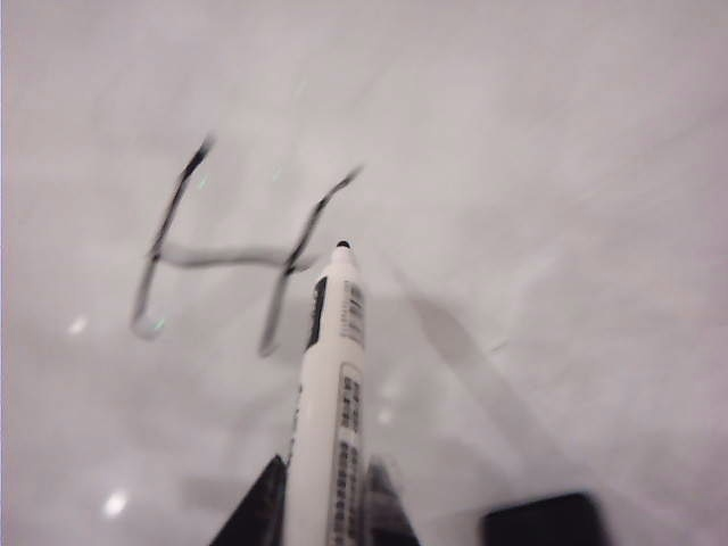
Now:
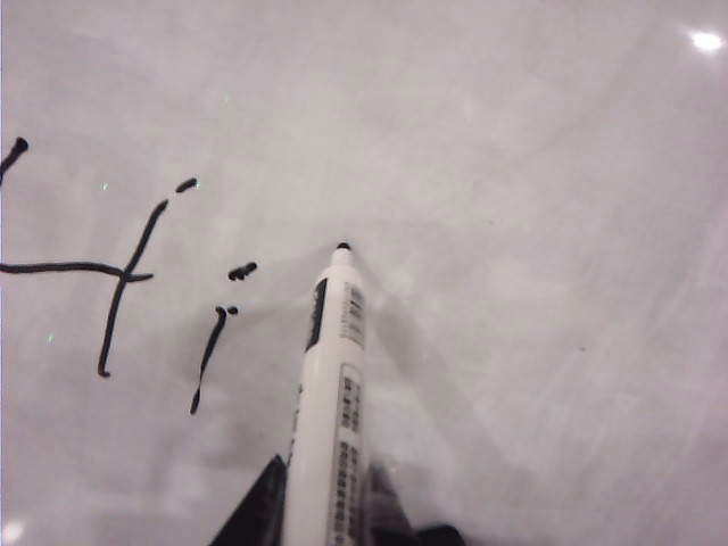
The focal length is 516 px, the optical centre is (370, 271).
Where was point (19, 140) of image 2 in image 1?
[198, 150]
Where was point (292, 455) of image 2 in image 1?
on the gripper
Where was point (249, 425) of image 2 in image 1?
[397, 397]
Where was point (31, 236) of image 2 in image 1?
[207, 233]
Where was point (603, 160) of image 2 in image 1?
out of view
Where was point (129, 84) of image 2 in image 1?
[294, 96]
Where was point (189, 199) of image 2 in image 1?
[346, 195]
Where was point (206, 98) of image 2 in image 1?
[363, 103]
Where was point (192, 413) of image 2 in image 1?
hidden
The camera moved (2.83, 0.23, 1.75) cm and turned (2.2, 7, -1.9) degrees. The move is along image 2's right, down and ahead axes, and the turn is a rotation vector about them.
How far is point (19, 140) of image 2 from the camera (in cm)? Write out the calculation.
In image 1: (198, 150)
Lens distortion: small
Corrected for the turn = (198, 150) rotated by (-2.2, -7, 1.9) degrees = (131, 158)
Parallax in x = 131 - 19 = 112 px
Pixels from centre = 131 - 370 = -239 px
Depth = (focal length * move right - pixels from centre * move ahead) / parallax = (516 * 2.83 - (-239) * 1.75) / 112 = (1460.28 - (-418.25)) / 112 = 1878.53 / 112 = 16.8 cm
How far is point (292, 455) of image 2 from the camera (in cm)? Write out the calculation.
In image 1: it moves with the camera, so can't triangulate
Depth by eye ~ 9.8 cm
